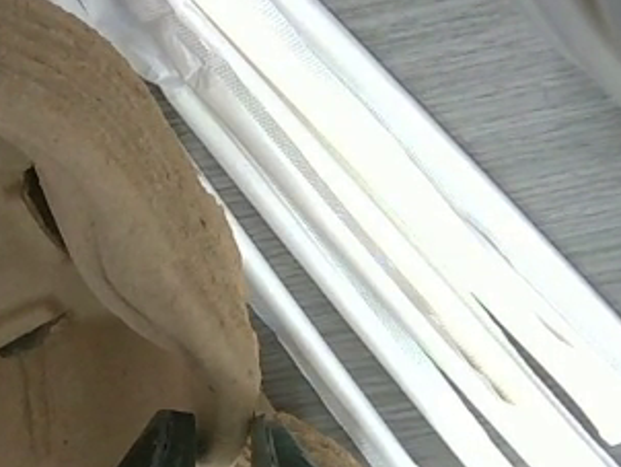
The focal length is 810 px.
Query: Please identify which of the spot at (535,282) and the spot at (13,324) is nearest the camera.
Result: spot at (13,324)
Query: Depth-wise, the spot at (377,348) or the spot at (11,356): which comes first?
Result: spot at (11,356)
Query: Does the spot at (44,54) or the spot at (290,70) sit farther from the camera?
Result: spot at (290,70)
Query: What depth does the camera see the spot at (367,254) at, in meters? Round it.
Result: 0.21
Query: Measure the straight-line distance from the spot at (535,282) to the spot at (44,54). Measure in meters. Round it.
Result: 0.15
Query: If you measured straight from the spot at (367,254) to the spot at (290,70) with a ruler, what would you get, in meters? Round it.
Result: 0.05
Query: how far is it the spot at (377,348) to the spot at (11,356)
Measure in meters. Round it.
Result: 0.10
